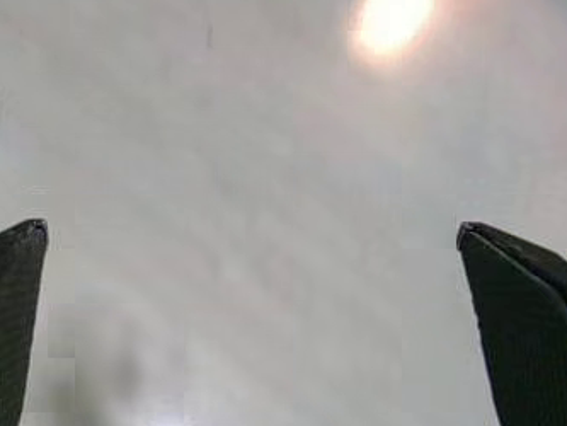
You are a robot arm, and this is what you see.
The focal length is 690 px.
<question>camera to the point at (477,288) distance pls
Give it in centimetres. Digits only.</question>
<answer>11.7</answer>
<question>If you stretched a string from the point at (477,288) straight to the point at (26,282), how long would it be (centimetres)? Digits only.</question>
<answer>7.1</answer>
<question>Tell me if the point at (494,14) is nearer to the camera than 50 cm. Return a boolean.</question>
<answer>False</answer>
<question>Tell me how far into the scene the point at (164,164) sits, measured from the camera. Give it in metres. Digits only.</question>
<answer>0.714</answer>
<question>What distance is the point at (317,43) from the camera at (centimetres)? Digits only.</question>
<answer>82.3</answer>
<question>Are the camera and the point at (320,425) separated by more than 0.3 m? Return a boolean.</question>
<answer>True</answer>
